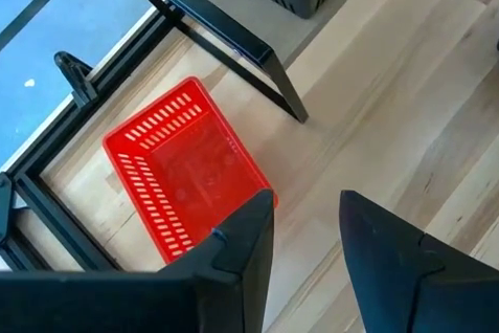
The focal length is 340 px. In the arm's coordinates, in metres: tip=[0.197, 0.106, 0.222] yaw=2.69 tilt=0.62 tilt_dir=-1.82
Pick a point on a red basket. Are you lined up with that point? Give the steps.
Red basket: at (184, 170)
Spot straight below the gripper: (326, 227)
Error right in the picture ≈ -0.152 m
Error up in the picture ≈ 0.061 m
Picture right, in the arm's axes = (cos(yaw), sin(yaw)) = (cos(2.69), sin(2.69)) = (-0.900, 0.436)
Picture up, in the arm's axes = (-sin(yaw), cos(yaw)) = (-0.436, -0.900)
Move = error right × picture right + error up × picture up = -0.152 × (-0.900, 0.436) + 0.061 × (-0.436, -0.900) = (0.110, -0.121) m
Goal = tip + move = (0.197, 0.106) + (0.110, -0.121) = (0.307, -0.015) m
Distance to move = √(0.110² + (-0.121)²) = 0.164 m
Lined up (within 0.02 m)? 0.164 ≥ 0.02, so no
